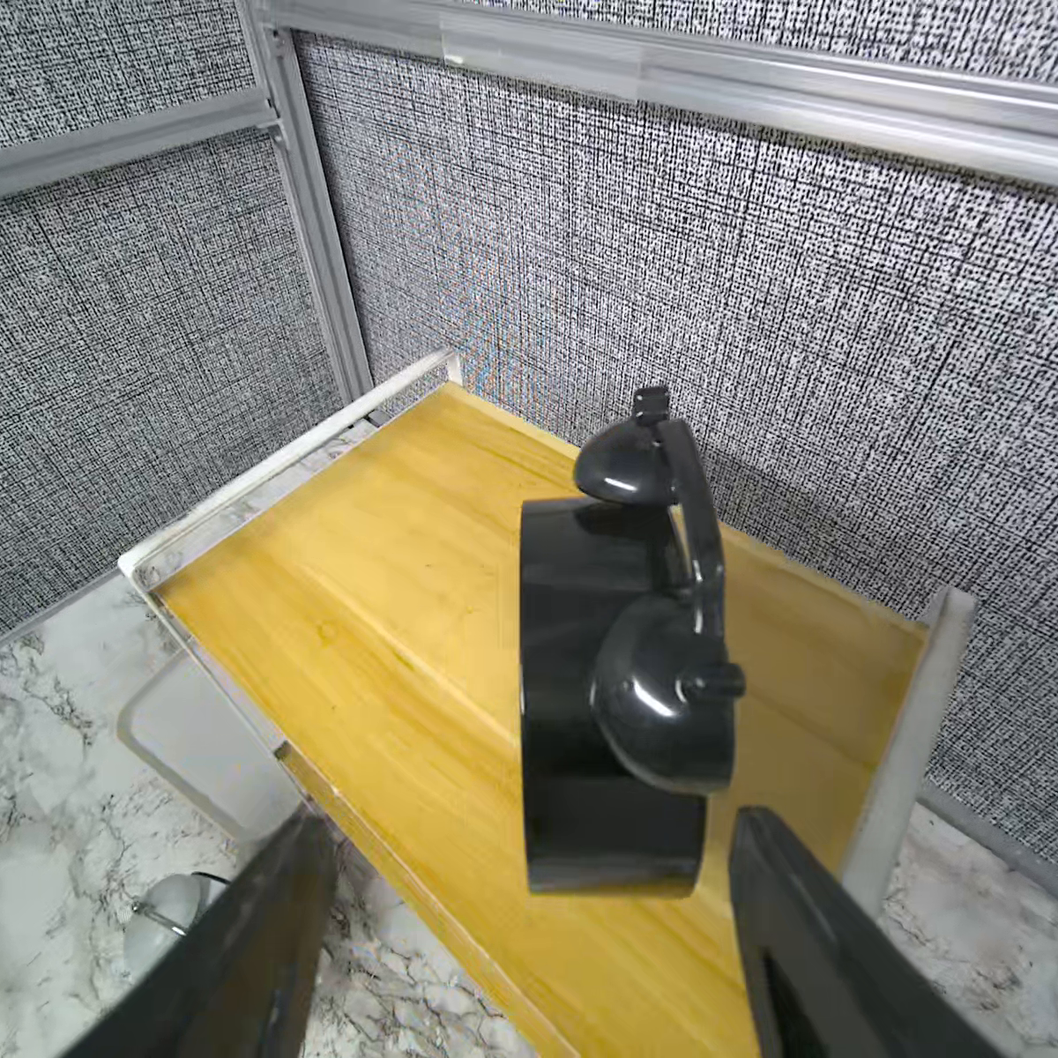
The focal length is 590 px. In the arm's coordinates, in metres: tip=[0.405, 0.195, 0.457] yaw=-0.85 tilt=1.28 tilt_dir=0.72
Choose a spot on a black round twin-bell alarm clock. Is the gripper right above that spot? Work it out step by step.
Black round twin-bell alarm clock: at (608, 659)
Spot straight below the gripper: (531, 998)
Gap right in the image ≈ 0.017 m
Gap up in the image ≈ 0.041 m
Image right, in the arm's axes = (cos(yaw), sin(yaw)) = (cos(-0.85), sin(-0.85)) = (0.660, -0.751)
Image up, in the arm's axes = (-sin(yaw), cos(yaw)) = (0.751, 0.660)
Move = gap right · image right + gap up · image up = 0.017 · (0.660, -0.751) + 0.041 · (0.751, 0.660) = (0.042, 0.014) m
Target = tip + move = (0.405, 0.195) + (0.042, 0.014) = (0.447, 0.209) m
Length of the move = √(0.042² + 0.014²) = 0.044 m
Lined up (within 0.02 m)? 0.044 ≥ 0.02, so no
